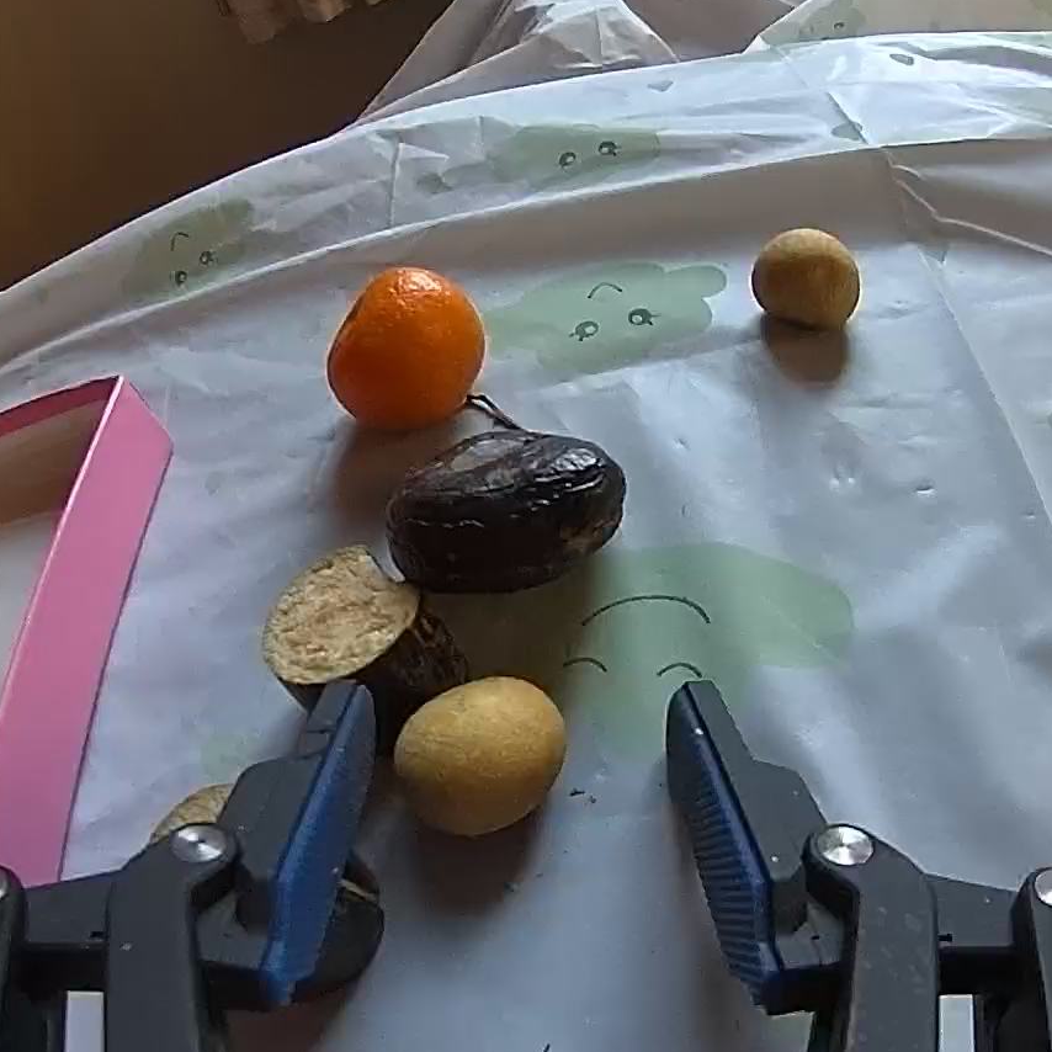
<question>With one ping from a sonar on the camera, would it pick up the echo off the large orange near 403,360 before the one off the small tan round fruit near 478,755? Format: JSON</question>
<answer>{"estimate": "no"}</answer>
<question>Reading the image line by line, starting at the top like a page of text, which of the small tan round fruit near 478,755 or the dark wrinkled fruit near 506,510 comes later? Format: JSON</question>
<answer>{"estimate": "the small tan round fruit"}</answer>
